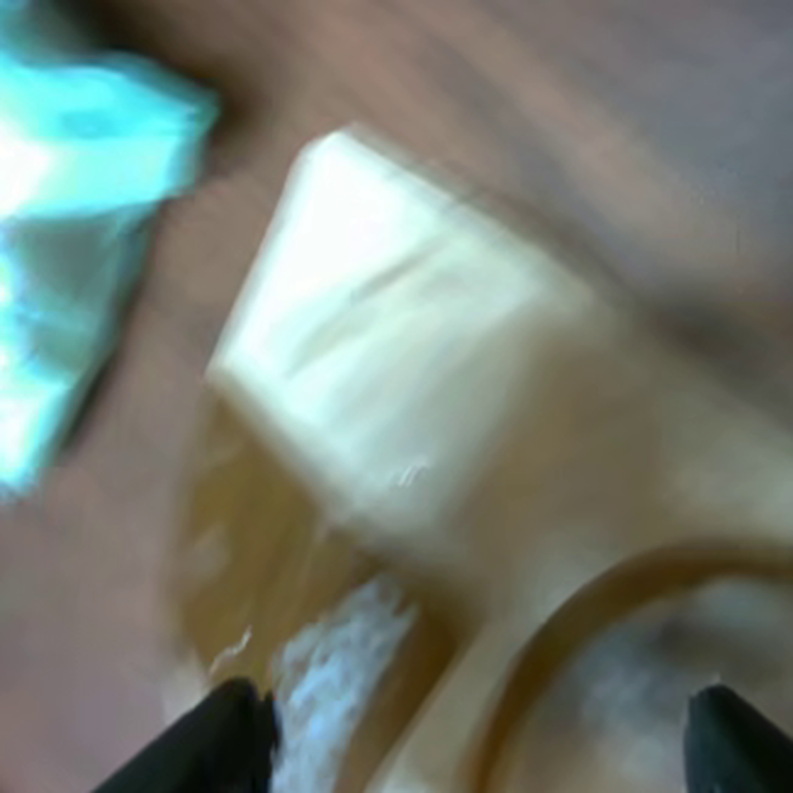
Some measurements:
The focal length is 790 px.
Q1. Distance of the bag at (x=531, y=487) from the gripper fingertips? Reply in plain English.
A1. Roughly 1.4 inches.

